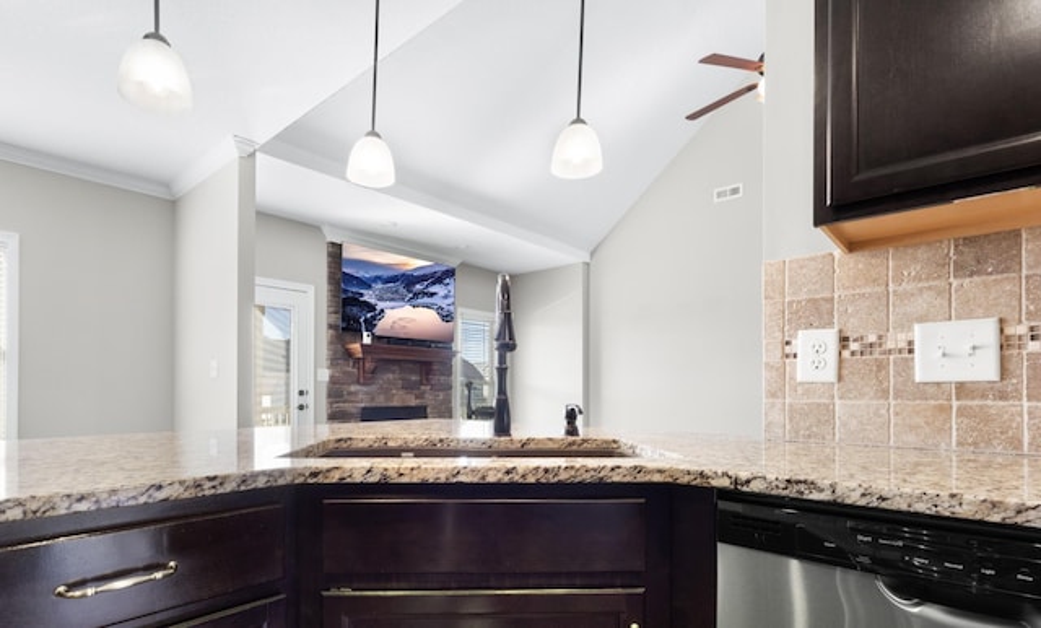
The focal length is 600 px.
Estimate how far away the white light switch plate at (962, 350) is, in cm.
116.7
